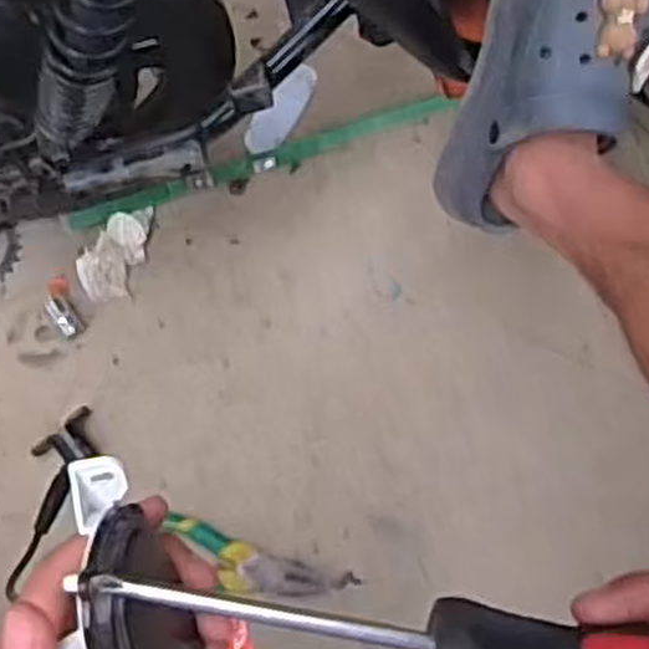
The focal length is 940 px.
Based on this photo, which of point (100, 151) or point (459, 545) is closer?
point (100, 151)

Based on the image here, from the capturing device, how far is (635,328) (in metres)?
0.504

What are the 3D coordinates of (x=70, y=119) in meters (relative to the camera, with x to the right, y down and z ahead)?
(-0.168, -0.135, 0.597)

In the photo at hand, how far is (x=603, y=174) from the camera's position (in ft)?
1.843

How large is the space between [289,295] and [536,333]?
0.233 m

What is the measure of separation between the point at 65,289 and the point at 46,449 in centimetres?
14.9

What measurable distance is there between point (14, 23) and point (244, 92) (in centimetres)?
16.8

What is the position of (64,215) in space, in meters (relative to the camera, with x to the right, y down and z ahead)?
(-0.249, -0.104, 0.873)

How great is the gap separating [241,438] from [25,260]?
10.57 inches

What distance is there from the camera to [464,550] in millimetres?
842

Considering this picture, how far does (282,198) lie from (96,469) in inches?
24.86

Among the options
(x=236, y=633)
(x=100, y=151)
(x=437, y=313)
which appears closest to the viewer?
(x=100, y=151)

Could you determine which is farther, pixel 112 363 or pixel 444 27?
pixel 112 363

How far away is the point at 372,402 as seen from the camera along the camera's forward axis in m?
0.868

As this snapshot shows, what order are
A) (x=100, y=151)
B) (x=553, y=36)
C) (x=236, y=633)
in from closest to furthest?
(x=553, y=36), (x=100, y=151), (x=236, y=633)

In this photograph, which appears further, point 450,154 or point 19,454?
point 19,454

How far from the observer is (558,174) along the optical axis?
588 mm

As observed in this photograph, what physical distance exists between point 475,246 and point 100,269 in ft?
1.181

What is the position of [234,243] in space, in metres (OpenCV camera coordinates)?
(-0.088, -0.080, 0.900)

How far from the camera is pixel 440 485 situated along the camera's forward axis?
2.815ft

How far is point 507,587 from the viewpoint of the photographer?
838mm

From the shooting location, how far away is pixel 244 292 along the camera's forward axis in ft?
2.913

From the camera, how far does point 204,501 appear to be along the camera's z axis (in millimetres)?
841
